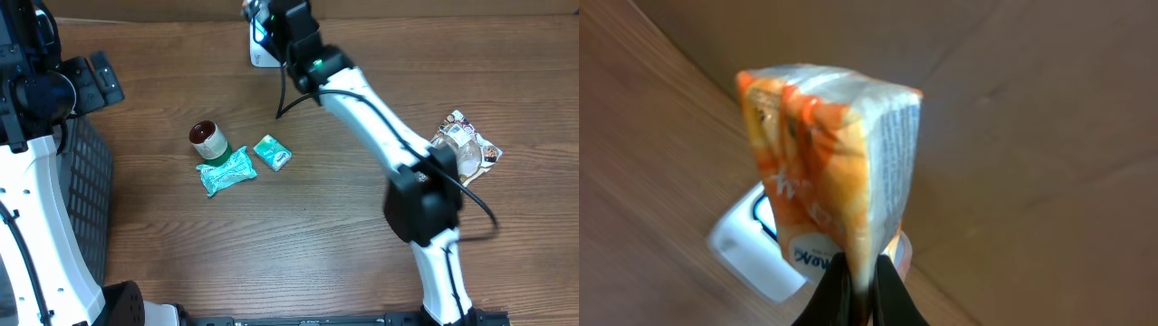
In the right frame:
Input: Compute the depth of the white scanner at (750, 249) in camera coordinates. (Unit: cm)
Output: 24.9
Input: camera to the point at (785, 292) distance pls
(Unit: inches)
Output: 10.1
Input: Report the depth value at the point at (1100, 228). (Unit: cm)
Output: 23.5
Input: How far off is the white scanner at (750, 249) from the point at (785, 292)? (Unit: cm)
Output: 4.9
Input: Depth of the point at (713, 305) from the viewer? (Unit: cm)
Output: 25.9
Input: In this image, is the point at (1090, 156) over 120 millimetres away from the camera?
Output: Yes.
